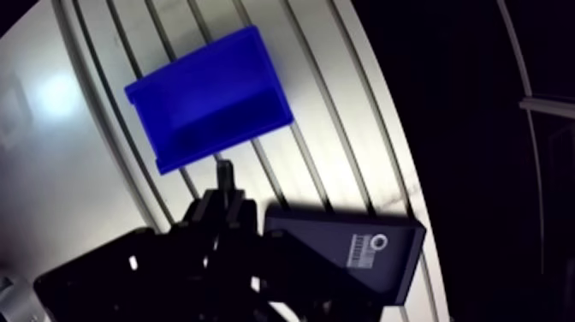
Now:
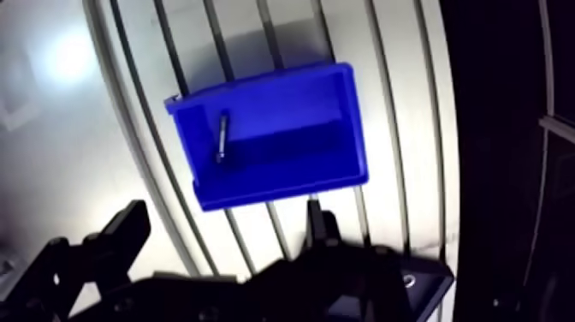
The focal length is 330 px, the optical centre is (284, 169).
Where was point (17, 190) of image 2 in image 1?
[15, 206]
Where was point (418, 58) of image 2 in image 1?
[330, 23]
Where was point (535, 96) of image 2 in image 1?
[509, 81]
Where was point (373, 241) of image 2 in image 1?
[334, 205]
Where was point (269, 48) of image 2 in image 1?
[205, 41]
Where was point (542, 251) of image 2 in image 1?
[554, 234]
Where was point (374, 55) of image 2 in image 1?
[290, 29]
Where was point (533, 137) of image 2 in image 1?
[517, 122]
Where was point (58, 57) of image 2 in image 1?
[45, 79]
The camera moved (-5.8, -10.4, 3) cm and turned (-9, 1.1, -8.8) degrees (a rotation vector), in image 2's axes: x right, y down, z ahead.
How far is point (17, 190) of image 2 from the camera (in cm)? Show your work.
Match in image 1: (15, 206)
Lens distortion: too large to triangulate
Estimated depth ≈ 36.8 cm
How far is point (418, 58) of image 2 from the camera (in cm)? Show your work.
Match in image 1: (330, 23)
Lens distortion: too large to triangulate
Estimated depth ≈ 29.6 cm
